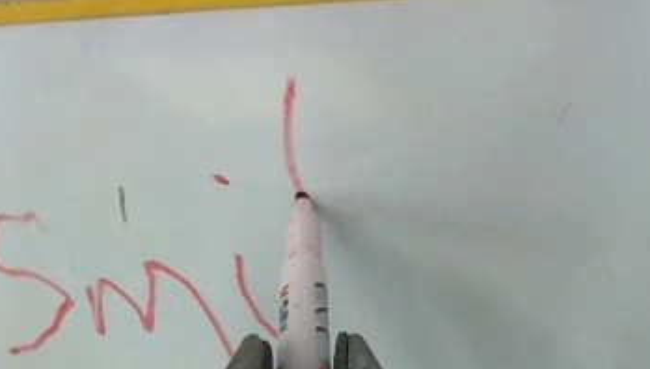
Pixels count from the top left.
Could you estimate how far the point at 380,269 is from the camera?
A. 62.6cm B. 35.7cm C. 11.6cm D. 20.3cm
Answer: D
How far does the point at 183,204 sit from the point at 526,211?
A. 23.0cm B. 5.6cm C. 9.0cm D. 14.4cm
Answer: C
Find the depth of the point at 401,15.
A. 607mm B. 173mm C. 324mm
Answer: B
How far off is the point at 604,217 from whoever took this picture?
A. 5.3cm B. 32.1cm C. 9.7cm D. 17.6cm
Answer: D
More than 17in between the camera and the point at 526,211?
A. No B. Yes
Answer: A
